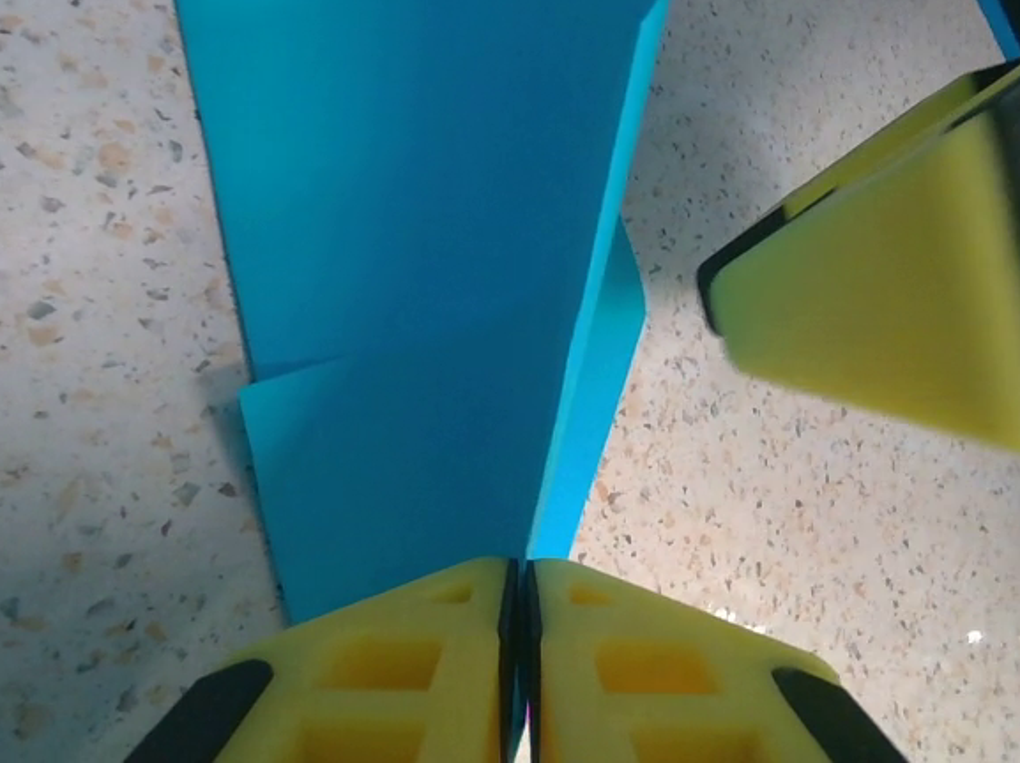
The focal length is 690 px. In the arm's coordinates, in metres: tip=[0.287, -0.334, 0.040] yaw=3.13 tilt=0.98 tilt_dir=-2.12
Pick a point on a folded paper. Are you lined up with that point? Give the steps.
Folded paper: at (426, 234)
Where the gripper would land if lowered vertically: (416, 585)
Error right in the image ≈ -0.007 m
Error up in the image ≈ 0.060 m
Image right, in the arm's axes = (cos(yaw), sin(yaw)) = (cos(3.13), sin(3.13)) = (-1.000, 0.012)
Image up, in the arm's axes = (-sin(yaw), cos(yaw)) = (-0.012, -1.000)
Move = error right × image right + error up × image up = -0.007 × (-1.000, 0.012) + 0.060 × (-0.012, -1.000) = (0.006, -0.060) m
Goal = tip + move = (0.287, -0.334) + (0.006, -0.060) = (0.293, -0.394) m
Length of the move = √(0.006² + (-0.060)²) = 0.060 m
Lined up (within 0.02 m)? 0.060 ≥ 0.02, so no
